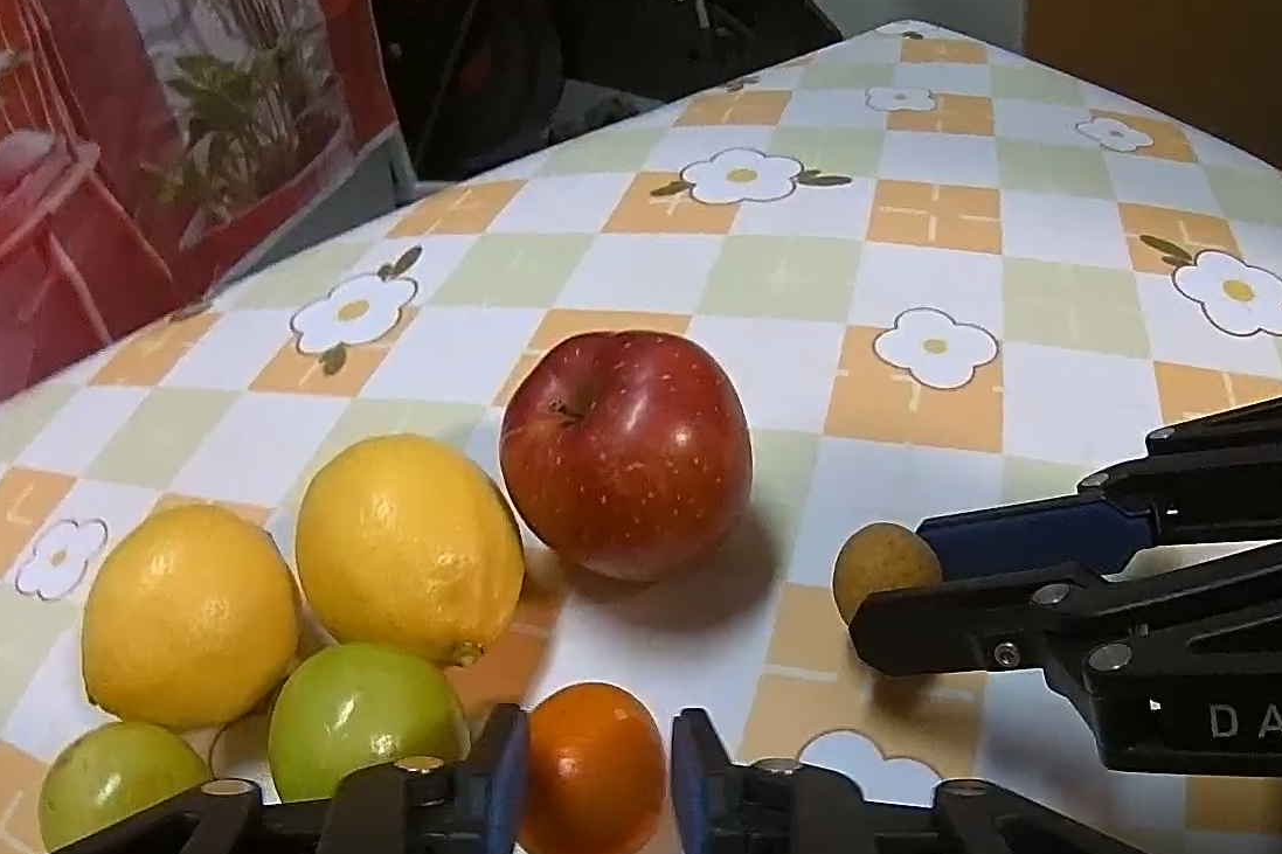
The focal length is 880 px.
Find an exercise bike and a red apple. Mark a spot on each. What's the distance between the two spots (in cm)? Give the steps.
Exercise bike: at (485, 34), depth ≈ 114.0 cm
Red apple: at (628, 466), depth ≈ 19.3 cm
Offset in the image plane ≈ 72.3 cm
Depth offset = 114.0 - 19.3 = 94.7 cm
Total distance = √(offset in the image plane² + depth offset²) = √(72.3² + 94.7²) = 119.1 cm
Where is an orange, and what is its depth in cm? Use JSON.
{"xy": [596, 751], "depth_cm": 15.0}
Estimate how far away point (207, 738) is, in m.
0.220
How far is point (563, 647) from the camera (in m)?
0.224
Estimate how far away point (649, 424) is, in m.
0.195
